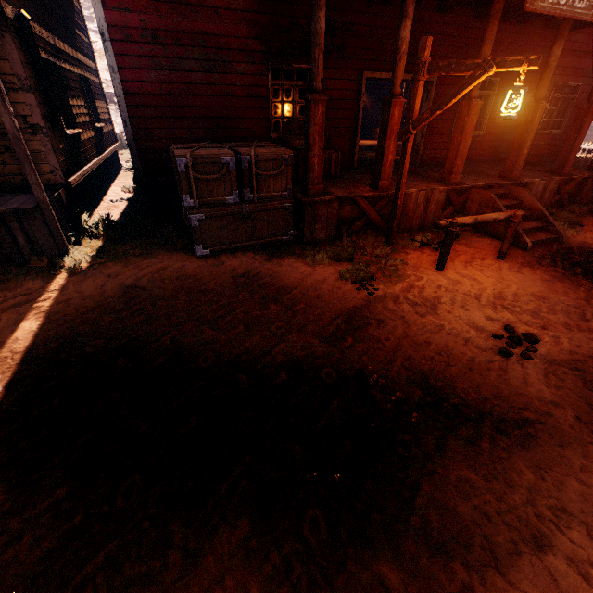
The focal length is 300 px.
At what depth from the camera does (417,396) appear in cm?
296

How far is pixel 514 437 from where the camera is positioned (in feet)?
8.57

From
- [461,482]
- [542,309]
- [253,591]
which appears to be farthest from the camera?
[542,309]

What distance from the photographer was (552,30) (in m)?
9.01

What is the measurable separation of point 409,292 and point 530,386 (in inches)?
79.7

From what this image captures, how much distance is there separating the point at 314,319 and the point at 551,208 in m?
9.48

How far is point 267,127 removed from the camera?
7.52 m

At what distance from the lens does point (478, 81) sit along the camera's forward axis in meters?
4.19

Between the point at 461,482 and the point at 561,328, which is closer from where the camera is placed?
the point at 461,482

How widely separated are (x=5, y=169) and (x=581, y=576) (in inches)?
386

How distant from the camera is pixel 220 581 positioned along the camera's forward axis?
180 centimetres

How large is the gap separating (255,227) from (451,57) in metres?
7.80

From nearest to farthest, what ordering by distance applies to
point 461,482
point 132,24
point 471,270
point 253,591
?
point 253,591, point 461,482, point 471,270, point 132,24

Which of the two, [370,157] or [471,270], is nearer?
[471,270]

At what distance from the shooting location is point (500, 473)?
2342 millimetres

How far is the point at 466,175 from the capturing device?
7.99 meters

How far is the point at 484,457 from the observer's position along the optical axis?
2.46m

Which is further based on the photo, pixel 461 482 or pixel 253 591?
pixel 461 482

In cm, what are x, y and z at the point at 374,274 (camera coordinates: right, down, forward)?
(133, -37, 502)

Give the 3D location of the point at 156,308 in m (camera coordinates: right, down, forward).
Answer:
(-2.02, 0.17, 4.27)

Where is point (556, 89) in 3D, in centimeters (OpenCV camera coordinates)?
(897, -715, 1023)

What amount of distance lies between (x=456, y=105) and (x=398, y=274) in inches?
292

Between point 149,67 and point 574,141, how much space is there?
1057cm
